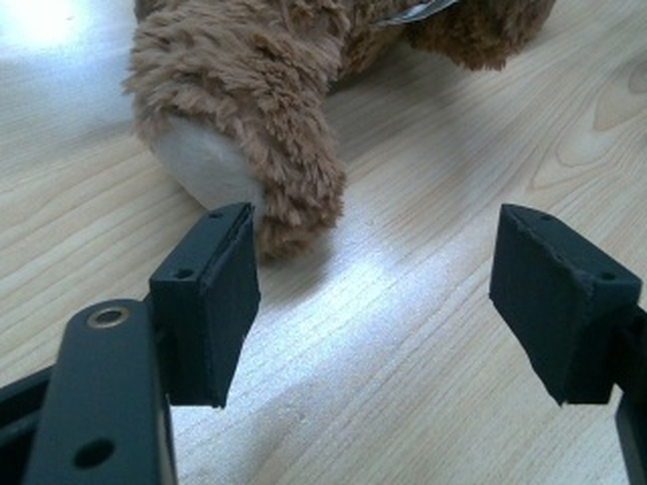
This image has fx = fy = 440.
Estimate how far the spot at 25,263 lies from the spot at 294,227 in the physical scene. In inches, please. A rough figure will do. About 4 in.
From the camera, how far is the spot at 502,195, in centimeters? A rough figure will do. Estimated at 20 cm.
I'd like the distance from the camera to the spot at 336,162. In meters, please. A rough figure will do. Roughly 0.16 m from the viewpoint.
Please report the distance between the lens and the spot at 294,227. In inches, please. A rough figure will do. Estimated at 6 in.
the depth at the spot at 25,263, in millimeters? Maybe 165 mm.
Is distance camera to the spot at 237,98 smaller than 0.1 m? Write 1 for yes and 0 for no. 0
